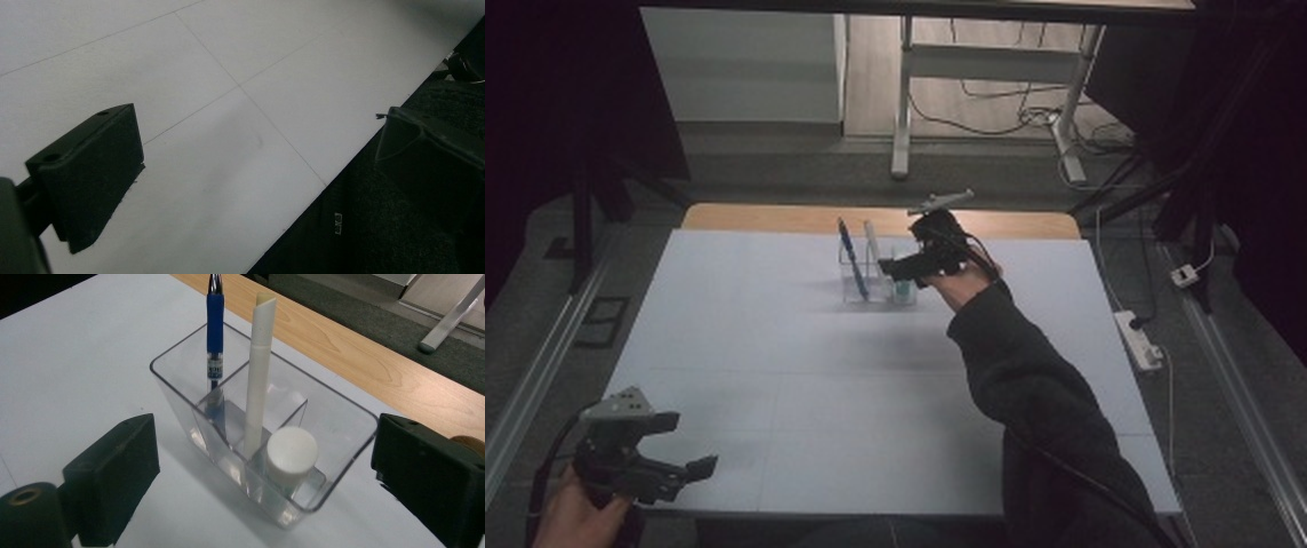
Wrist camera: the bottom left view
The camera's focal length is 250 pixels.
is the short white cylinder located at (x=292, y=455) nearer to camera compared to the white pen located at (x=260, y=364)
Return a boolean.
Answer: true
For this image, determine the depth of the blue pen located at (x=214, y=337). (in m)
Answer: about 0.17 meters
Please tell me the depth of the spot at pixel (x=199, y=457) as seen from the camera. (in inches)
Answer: about 9 inches
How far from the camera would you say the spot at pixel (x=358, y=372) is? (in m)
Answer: about 0.30 meters
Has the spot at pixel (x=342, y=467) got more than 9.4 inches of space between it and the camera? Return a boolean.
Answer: false
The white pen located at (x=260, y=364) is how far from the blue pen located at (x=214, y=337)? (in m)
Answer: about 0.04 meters
